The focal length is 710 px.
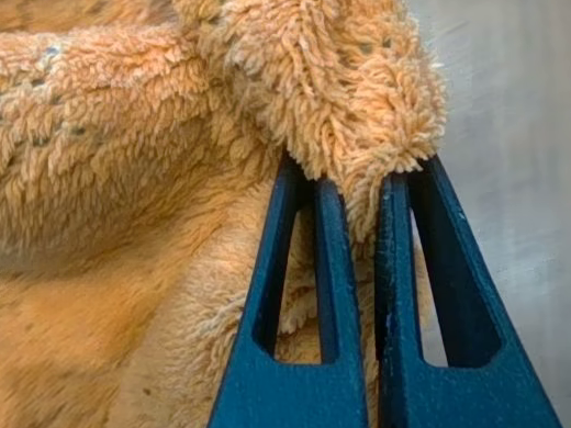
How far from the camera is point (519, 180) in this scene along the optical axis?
18.3cm

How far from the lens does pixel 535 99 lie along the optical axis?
185 millimetres

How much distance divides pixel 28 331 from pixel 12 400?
1.4 cm

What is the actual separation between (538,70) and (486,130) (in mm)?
22

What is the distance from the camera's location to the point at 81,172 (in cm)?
13.1

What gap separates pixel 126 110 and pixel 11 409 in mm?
67

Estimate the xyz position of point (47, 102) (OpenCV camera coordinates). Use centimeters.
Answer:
(-4.3, -2.0, 12.7)

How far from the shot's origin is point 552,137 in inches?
7.25

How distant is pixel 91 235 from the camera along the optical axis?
0.141 meters

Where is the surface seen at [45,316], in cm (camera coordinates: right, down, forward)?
(-5.0, 2.1, 14.9)

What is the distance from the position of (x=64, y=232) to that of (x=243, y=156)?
0.125 feet

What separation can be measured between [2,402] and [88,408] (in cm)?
1.8

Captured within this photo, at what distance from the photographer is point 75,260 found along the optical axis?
0.476 feet

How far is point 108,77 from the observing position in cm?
13.0

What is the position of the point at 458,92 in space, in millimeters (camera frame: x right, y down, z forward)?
(45, -32, 184)

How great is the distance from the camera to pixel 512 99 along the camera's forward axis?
0.605ft

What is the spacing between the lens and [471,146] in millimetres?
183
